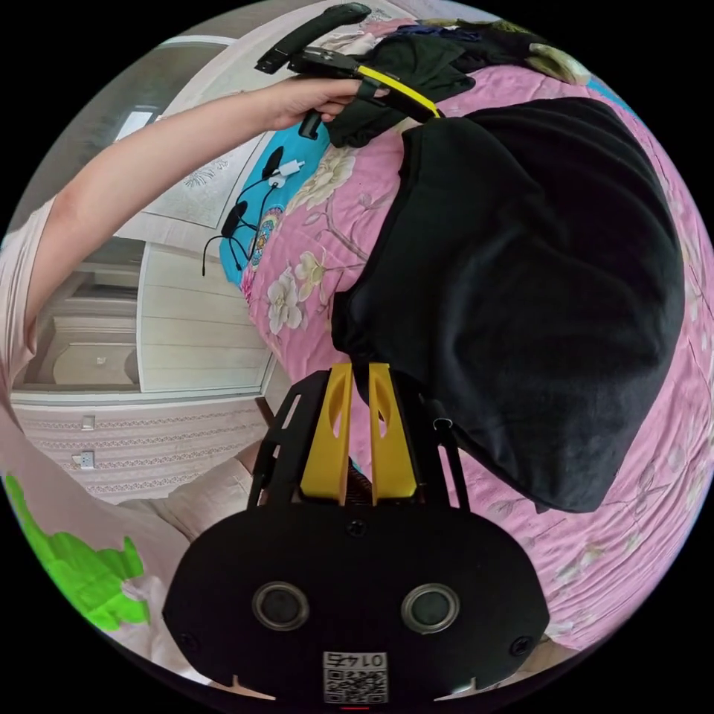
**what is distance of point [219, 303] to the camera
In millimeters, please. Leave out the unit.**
1176

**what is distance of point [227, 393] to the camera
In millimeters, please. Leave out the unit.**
1673

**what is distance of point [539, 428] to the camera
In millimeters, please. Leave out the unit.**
145

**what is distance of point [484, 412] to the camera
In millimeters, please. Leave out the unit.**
176

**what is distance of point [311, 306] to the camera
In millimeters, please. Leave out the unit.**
360

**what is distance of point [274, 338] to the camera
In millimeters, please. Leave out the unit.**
461

